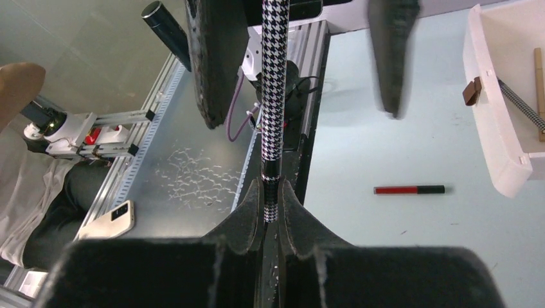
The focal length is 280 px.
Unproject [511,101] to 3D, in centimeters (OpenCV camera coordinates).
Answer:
(31.9, -7.2, 37.0)

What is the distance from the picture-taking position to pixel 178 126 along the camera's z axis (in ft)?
2.541

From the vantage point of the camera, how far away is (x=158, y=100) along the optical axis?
2.901 feet

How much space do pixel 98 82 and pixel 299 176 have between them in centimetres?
118.5

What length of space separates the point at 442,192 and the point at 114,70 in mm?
1376

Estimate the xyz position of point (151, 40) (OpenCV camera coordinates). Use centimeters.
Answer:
(-55.0, -50.9, 122.5)

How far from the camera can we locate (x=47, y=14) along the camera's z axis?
3.591 feet

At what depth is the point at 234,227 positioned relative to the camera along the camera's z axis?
0.272 feet

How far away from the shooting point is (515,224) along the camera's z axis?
37.2 centimetres

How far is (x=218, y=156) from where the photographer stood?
65.4 cm

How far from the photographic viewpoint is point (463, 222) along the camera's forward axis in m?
0.397

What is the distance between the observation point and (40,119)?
0.831 meters

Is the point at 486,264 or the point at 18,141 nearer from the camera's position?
the point at 486,264

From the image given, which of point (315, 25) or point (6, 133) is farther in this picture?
point (6, 133)

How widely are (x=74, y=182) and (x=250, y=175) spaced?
0.633 m

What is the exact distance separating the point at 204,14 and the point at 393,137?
1.581ft

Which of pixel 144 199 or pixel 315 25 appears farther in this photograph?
pixel 315 25

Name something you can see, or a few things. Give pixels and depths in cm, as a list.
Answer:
- red-black tube (409, 190): 44.3 cm
- thin houndstooth-patterned pencil (272, 96): 11.0 cm
